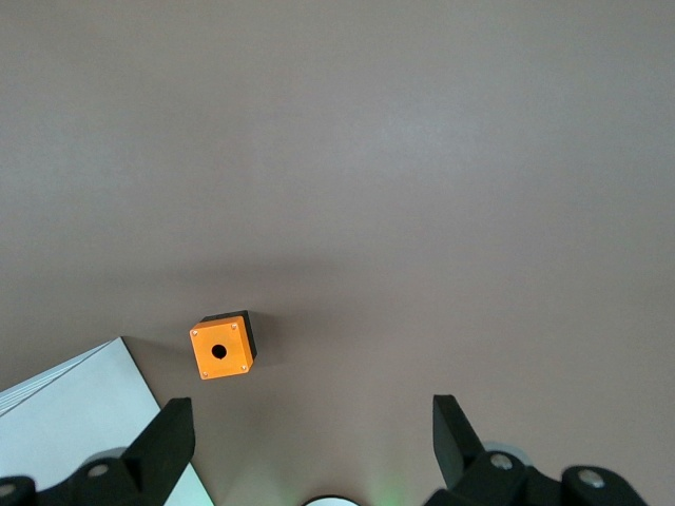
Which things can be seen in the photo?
In view are a small orange and black block with a dark round spot, a stack of white sheets or panels, part of a white round object at the bottom edge, and two black gripper fingers over a plain greyish surface.
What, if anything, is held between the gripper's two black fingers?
The gripper isn't holding anything.
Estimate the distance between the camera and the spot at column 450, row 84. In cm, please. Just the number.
58.3
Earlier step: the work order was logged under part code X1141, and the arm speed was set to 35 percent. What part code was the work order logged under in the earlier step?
The work order was logged under part code X1141.
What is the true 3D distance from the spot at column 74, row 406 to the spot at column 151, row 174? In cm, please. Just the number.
33.1
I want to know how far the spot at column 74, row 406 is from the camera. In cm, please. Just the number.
49.8
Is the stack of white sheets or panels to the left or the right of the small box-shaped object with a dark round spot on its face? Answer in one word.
Left
